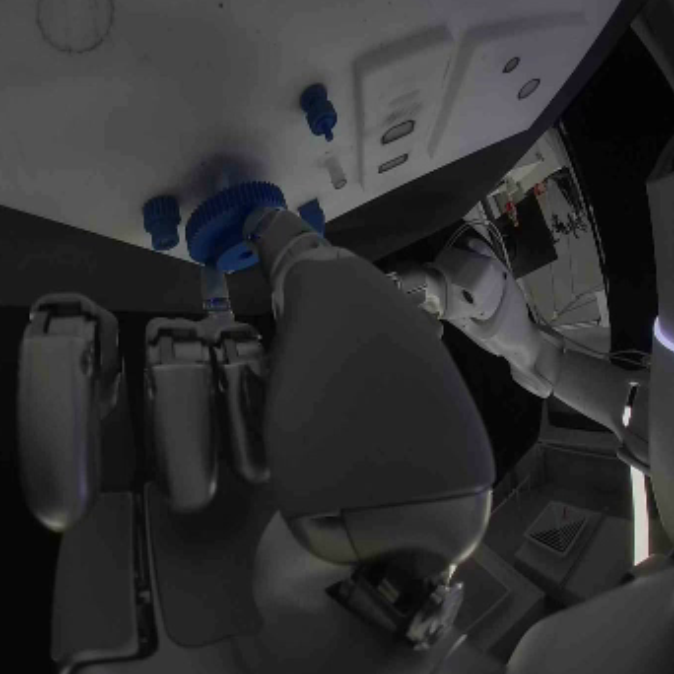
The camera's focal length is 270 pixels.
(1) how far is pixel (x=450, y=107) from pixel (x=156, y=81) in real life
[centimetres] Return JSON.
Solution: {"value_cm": 17.1}
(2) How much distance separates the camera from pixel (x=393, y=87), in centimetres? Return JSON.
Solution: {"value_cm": 10.8}
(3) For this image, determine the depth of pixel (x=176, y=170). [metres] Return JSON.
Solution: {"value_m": 0.105}
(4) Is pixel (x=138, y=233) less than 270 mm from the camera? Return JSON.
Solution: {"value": true}
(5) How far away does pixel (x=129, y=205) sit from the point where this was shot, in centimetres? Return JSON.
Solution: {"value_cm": 10.6}
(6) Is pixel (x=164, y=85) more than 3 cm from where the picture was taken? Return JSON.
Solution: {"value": true}
